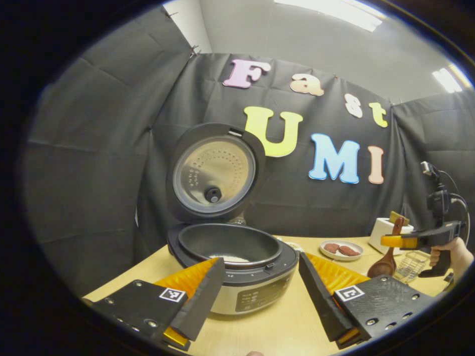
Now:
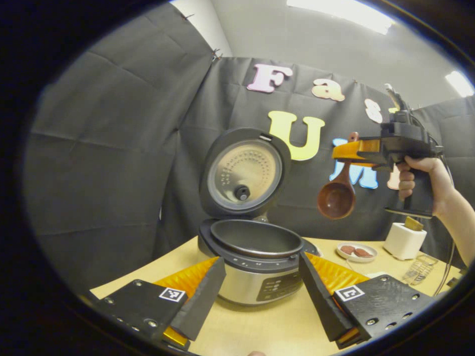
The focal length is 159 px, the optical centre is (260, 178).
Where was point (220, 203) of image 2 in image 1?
[189, 207]
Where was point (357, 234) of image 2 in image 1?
[339, 231]
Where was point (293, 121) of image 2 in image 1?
[270, 117]
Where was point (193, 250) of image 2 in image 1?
[167, 257]
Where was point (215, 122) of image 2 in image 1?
[189, 120]
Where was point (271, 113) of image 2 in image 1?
[246, 109]
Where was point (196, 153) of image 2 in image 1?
[168, 153]
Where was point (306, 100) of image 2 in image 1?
[283, 95]
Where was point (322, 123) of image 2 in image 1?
[300, 118]
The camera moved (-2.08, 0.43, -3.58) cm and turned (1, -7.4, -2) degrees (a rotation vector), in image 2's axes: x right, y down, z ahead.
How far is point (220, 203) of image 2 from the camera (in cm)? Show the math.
In image 1: (189, 207)
Lens distortion: too large to triangulate
Estimated depth ≈ 40.1 cm
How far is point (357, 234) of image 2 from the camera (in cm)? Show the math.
In image 1: (339, 231)
Lens distortion: too large to triangulate
Estimated depth ≈ 89.4 cm
